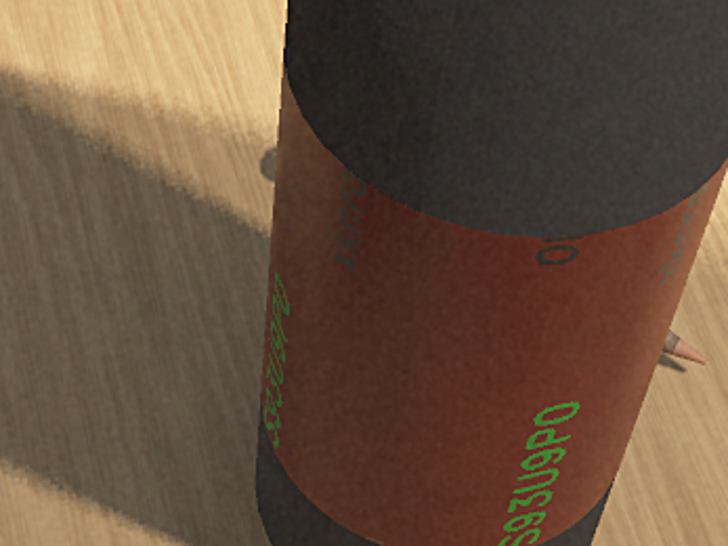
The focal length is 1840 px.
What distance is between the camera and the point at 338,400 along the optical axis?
1.246 ft

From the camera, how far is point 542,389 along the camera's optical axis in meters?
0.36

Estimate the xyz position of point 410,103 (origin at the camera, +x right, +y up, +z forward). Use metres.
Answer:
(0.008, 0.028, 0.304)

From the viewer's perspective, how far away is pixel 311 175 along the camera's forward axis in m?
0.34

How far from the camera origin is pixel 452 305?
0.34 metres

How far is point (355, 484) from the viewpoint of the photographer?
398 mm

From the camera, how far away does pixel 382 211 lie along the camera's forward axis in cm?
32.7

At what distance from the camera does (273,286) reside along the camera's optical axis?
1.273ft

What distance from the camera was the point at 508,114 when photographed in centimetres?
29.7

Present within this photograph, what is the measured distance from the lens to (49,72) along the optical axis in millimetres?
546
